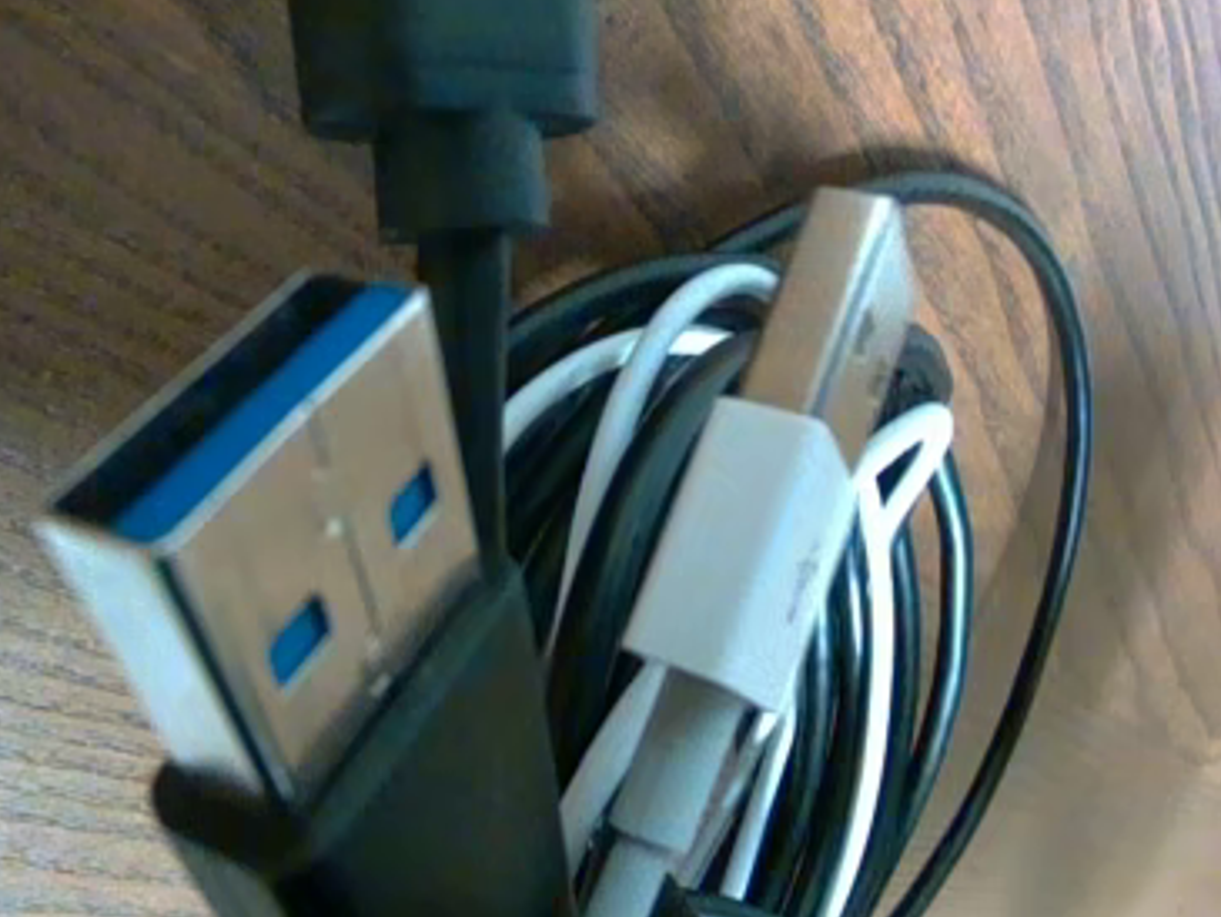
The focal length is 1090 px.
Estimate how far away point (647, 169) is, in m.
0.12
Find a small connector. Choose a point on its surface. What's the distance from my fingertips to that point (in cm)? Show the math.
Where the fingertips would meet: at (522, 895), depth ~ 9.5 cm
Small connector: at (252, 530), depth ~ 4.6 cm
Forward = object depth - fingertip depth = 4.6 - 9.5 = -4.9 cm
Right of the fingertips ~ -1.1 cm
Down from the fingertips ~ -3.3 cm
Distance = sqrt(forward**2 + right**2 + down**2) = sqrt((-4.9)**2 + (-1.1)**2 + (-3.3)**2) = 6.0 cm
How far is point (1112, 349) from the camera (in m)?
0.22
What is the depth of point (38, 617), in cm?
10.0
